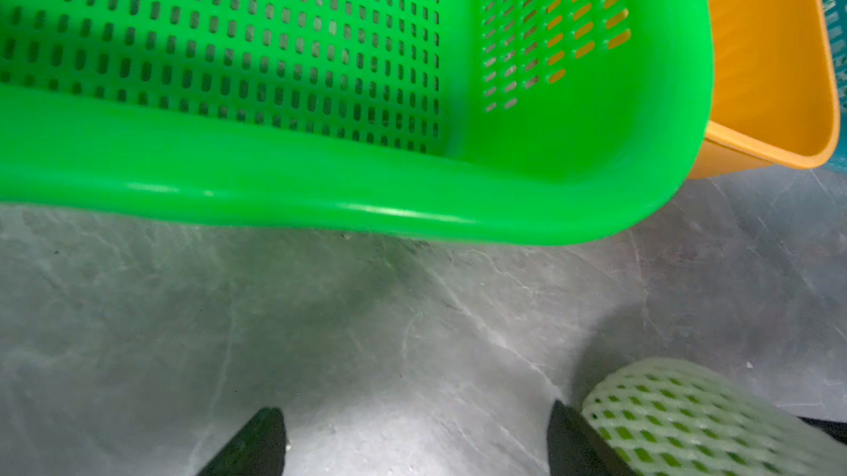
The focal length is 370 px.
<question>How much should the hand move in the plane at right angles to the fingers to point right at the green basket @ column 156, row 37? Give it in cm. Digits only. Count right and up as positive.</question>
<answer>(-10.2, 8.3)</answer>
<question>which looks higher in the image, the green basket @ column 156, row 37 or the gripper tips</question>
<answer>the green basket @ column 156, row 37</answer>
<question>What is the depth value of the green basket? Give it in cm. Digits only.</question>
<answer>14.0</answer>
